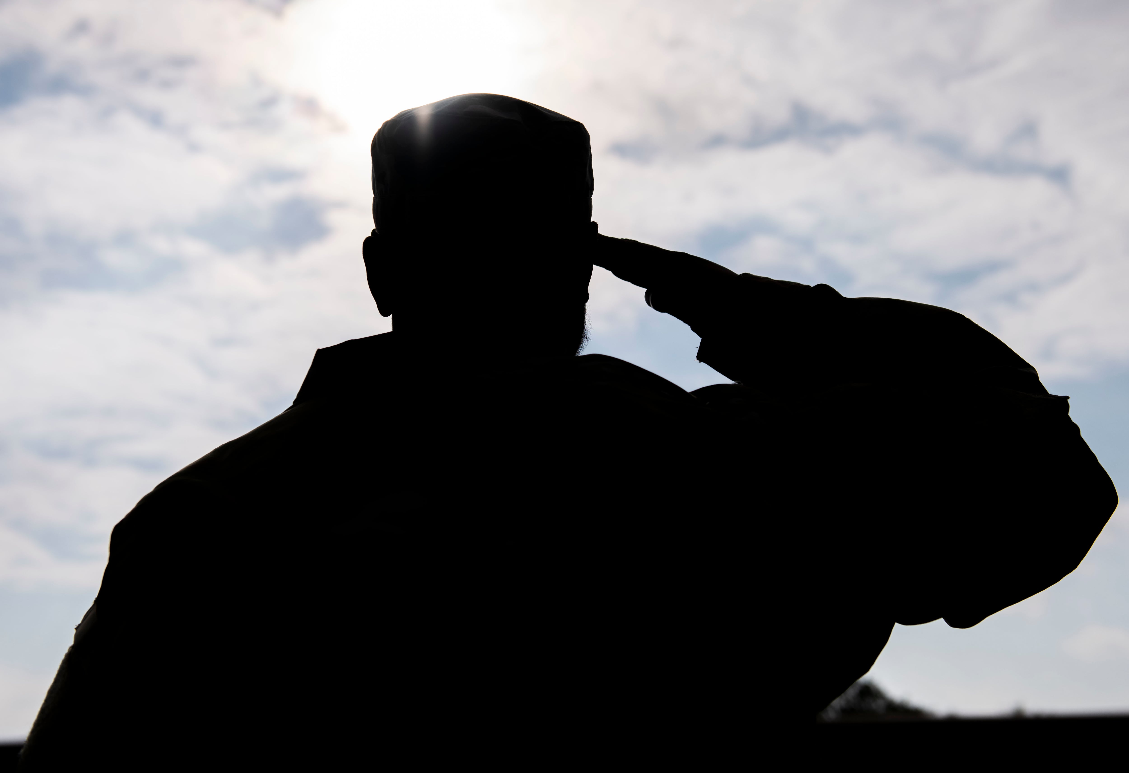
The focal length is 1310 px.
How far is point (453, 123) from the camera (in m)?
1.08
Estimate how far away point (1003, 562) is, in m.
0.98
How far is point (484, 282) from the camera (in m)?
1.06
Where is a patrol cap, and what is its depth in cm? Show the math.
Position in the image: (480, 166)
Edge pixels: (374, 168), (591, 161)
Size in pixels = √((591 - 374)² + (168 - 161)²) = 217 px
Actual size ≈ 18.0 cm
Distance = focal length · actual size / size in pixels = 1310 · 18.0 / 217 = 108.7 cm
